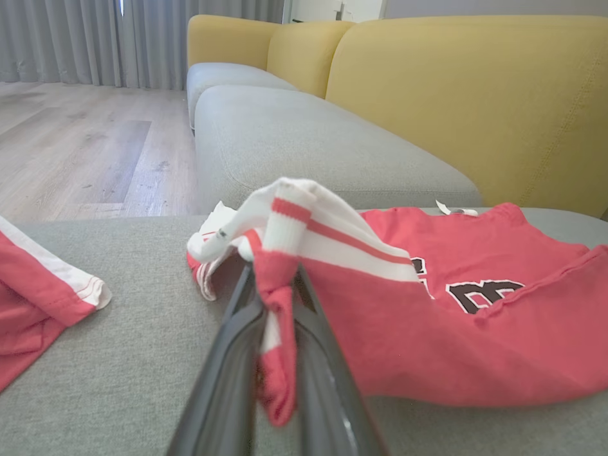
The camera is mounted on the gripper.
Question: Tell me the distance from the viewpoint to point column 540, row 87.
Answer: Roughly 0.642 meters from the viewpoint.

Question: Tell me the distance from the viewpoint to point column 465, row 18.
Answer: Roughly 0.874 meters from the viewpoint.

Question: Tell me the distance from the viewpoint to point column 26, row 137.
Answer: Roughly 1.448 meters from the viewpoint.

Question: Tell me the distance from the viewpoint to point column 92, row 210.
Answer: Roughly 0.969 meters from the viewpoint.

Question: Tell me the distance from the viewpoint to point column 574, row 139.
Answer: Roughly 0.625 meters from the viewpoint.

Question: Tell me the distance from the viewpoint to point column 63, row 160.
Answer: Roughly 1.279 meters from the viewpoint.

